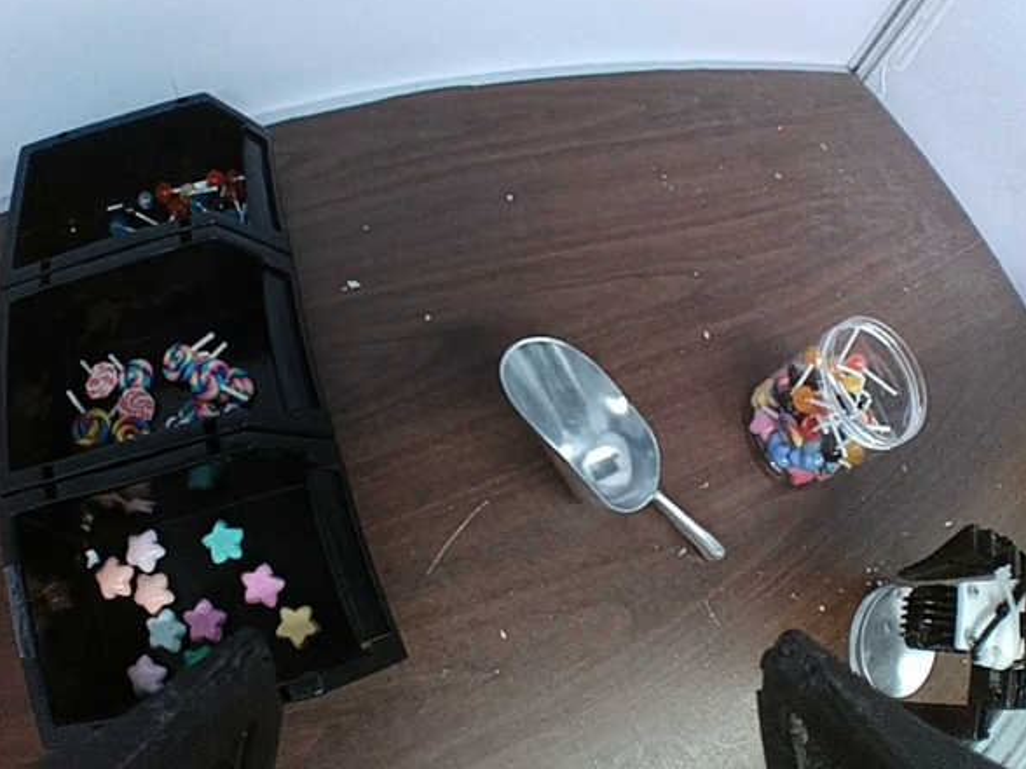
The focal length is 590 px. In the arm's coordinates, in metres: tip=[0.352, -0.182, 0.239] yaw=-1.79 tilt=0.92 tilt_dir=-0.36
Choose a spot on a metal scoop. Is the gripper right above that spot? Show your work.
Metal scoop: at (601, 445)
Spot straight below the gripper: (441, 656)
Gap right in the picture ≈ 0.086 m
Gap up in the picture ≈ 0.123 m
Picture right, in the arm's axes = (cos(yaw), sin(yaw)) = (cos(-1.79), sin(-1.79)) = (-0.217, -0.976)
Picture up, in the arm's axes = (-sin(yaw), cos(yaw)) = (0.976, -0.217)
Move = gap right × picture right + gap up × picture up = 0.086 × (-0.217, -0.976) + 0.123 × (0.976, -0.217) = (0.101, -0.111) m
New position = tip + move = (0.352, -0.182) + (0.101, -0.111) = (0.453, -0.293) m
Distance to move = √(0.101² + (-0.111)²) = 0.150 m
Lined up (within 0.02 m)? 0.150 ≥ 0.02, so no
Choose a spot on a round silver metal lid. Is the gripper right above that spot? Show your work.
Round silver metal lid: at (896, 668)
Spot straight below the gripper: (441, 656)
Gap right in the picture ≈ 0.321 m
Gap up in the picture ≈ -0.035 m
Picture right, in the arm's axes = (cos(yaw), sin(yaw)) = (cos(-1.79), sin(-1.79)) = (-0.217, -0.976)
Picture up, in the arm's axes = (-sin(yaw), cos(yaw)) = (0.976, -0.217)
Move = gap right × picture right + gap up × picture up = 0.321 × (-0.217, -0.976) + (-0.035) × (0.976, -0.217) = (-0.104, -0.306) m
New position = tip + move = (0.352, -0.182) + (-0.104, -0.306) = (0.248, -0.488) m
Distance to move = √((-0.104)² + (-0.306)²) = 0.323 m
Lined up (within 0.02 m)? 0.323 ≥ 0.02, so no
